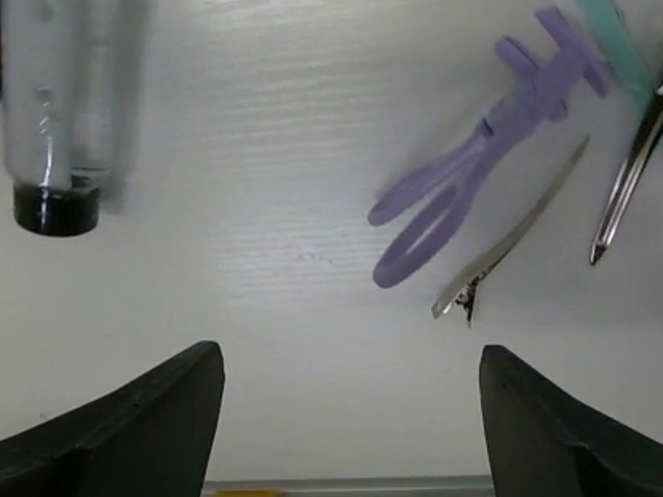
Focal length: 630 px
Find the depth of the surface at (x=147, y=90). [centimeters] 23.8cm
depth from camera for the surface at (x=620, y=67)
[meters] 0.203m
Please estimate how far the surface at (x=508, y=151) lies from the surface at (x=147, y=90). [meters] 0.134m
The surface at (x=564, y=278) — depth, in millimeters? 238mm
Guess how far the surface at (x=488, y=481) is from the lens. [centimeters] 28.7cm
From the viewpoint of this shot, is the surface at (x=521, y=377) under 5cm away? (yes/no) no
